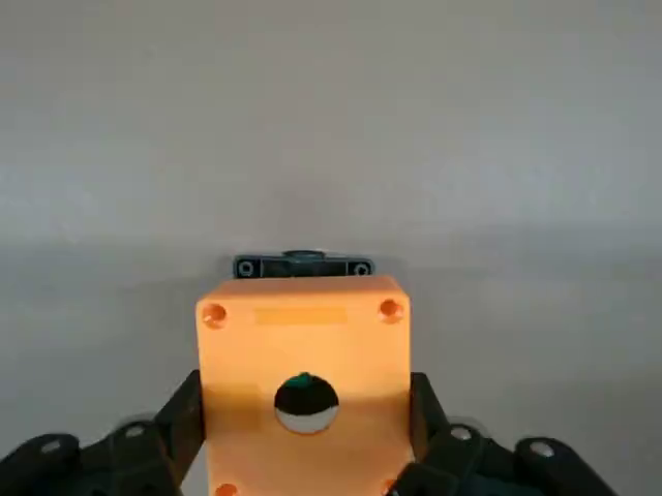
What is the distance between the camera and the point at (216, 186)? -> 22 cm
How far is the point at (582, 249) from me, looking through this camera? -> 24 cm
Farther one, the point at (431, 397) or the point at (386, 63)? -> the point at (386, 63)
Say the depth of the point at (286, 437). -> 13 cm
